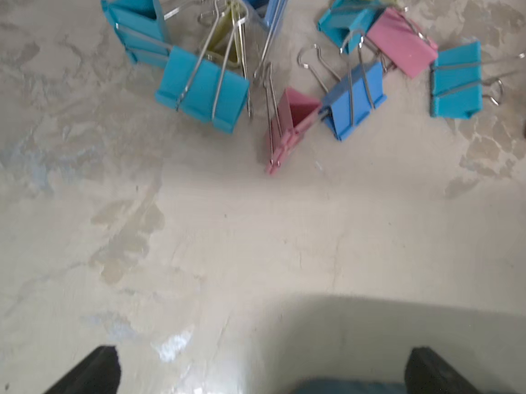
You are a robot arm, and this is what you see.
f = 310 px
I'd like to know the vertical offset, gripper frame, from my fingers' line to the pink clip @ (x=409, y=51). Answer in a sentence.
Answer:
Aligning the fingers with the pink clip @ (x=409, y=51), as seen in the wrist camera, takes a vertical move of 7.0 cm up.
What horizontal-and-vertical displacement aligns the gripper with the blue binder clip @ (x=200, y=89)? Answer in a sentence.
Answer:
Lining up the fingers on the blue binder clip @ (x=200, y=89) means moving them 3.9 cm left and 5.5 cm up.
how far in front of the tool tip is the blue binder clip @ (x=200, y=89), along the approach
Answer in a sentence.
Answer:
The blue binder clip @ (x=200, y=89) lies ahead of the gripper tips, along the gripper axis, by 12.2 cm.
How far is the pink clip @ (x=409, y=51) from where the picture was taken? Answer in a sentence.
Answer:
From the look of it, the pink clip @ (x=409, y=51) is 22.7 cm from the camera.
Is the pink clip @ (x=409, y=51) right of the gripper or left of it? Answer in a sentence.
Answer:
Relative to the end effector, the pink clip @ (x=409, y=51) falls on the right.
